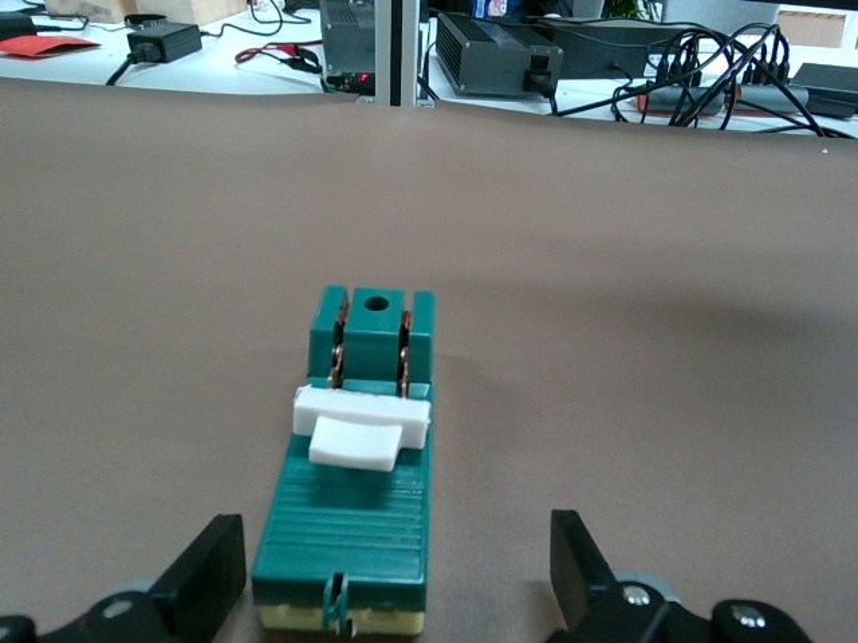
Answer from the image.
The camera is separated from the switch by 14.2 cm.
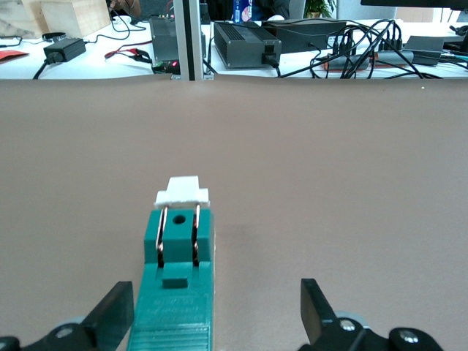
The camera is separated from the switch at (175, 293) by 15.7 cm.
